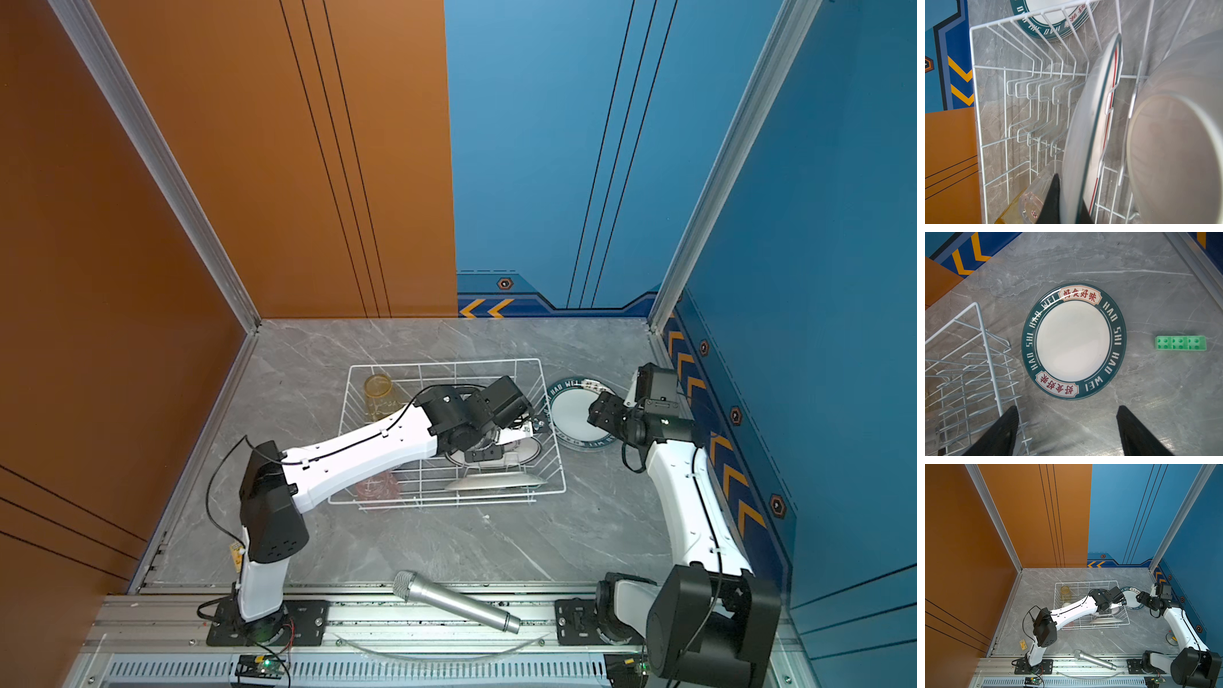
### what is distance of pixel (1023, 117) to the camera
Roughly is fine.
~0.33 m

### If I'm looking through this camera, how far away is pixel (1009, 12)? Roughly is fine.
~0.29 m

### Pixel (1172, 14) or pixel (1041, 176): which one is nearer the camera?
pixel (1172, 14)

